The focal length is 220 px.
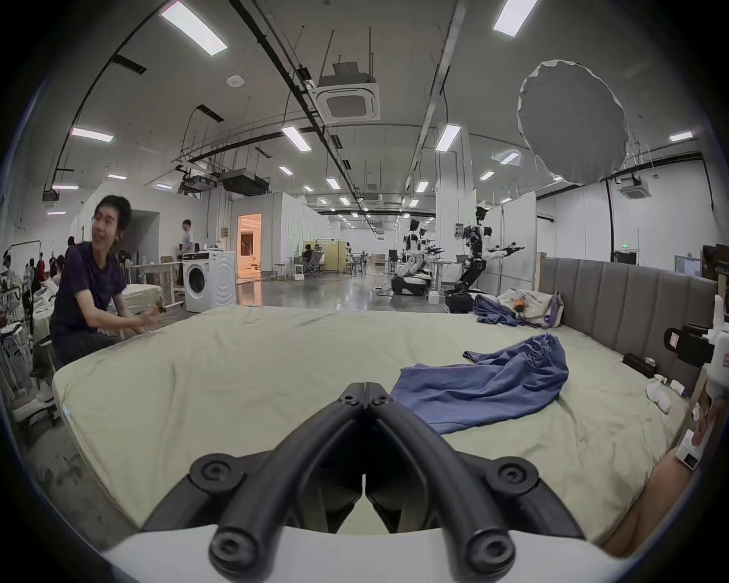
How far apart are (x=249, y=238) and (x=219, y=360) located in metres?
7.91

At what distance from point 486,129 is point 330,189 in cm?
616.1

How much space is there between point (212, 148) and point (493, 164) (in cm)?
979.0

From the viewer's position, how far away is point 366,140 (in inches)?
246.72

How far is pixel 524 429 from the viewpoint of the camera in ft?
0.90

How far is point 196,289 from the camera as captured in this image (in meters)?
2.41

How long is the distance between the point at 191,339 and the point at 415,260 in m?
4.20

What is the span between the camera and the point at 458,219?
575.0 cm

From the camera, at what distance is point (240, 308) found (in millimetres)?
1117

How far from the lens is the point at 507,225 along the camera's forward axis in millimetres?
2964

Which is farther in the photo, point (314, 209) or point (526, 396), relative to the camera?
point (314, 209)

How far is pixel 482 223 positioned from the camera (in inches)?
104.34

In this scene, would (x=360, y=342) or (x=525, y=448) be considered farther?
(x=360, y=342)

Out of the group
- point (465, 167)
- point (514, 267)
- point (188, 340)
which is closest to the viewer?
point (188, 340)

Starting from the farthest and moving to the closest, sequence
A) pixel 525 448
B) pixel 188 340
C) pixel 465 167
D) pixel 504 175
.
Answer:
pixel 504 175
pixel 465 167
pixel 188 340
pixel 525 448

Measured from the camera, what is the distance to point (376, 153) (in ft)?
22.07

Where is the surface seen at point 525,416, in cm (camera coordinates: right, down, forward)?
(32.4, 25.0, 30.8)

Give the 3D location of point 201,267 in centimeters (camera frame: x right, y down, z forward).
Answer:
(-215.7, -33.1, 231.0)

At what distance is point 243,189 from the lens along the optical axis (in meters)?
6.24

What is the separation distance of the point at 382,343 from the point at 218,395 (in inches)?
20.46

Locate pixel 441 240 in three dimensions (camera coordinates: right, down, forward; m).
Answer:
(2.244, -1.512, 5.946)

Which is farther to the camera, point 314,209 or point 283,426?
point 314,209

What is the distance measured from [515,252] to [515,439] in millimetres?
3338
